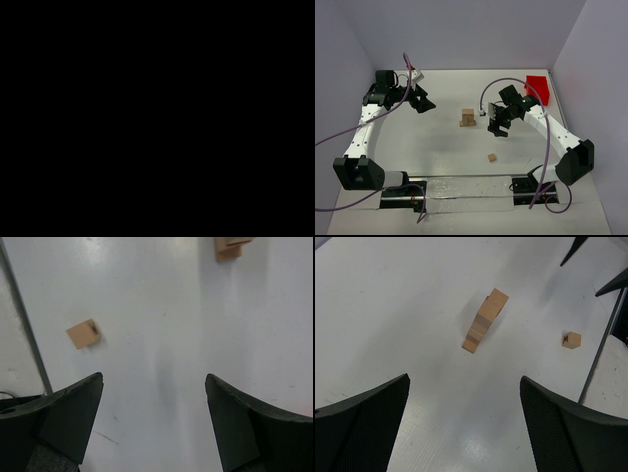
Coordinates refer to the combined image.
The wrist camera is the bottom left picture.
For the loose block seen at (84, 333), the width is 40 millimeters.
